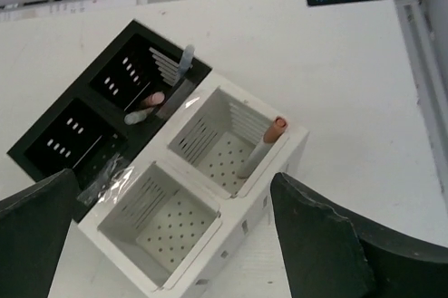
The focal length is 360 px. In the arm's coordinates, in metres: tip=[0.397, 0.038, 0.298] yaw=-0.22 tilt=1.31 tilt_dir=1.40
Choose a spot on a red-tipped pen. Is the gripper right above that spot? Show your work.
Red-tipped pen: at (260, 149)
Where the gripper would land: (212, 235)
Error right in the image: about 0.044 m
Error up in the image: about 0.078 m
Image right, in the arm's axes = (cos(yaw), sin(yaw)) = (cos(-0.22), sin(-0.22)) = (0.976, -0.218)
Image up, in the arm's axes = (-sin(yaw), cos(yaw)) = (0.218, 0.976)
Move = error right * image right + error up * image up = 0.044 * (0.976, -0.218) + 0.078 * (0.218, 0.976) = (0.060, 0.067) m
Goal = tip + move = (0.397, 0.038) + (0.060, 0.067) = (0.457, 0.105) m
Length of the move = sqrt(0.060^2 + 0.067^2) = 0.090 m
Lined up (within 0.02 m)? 0.090 >= 0.02, so no
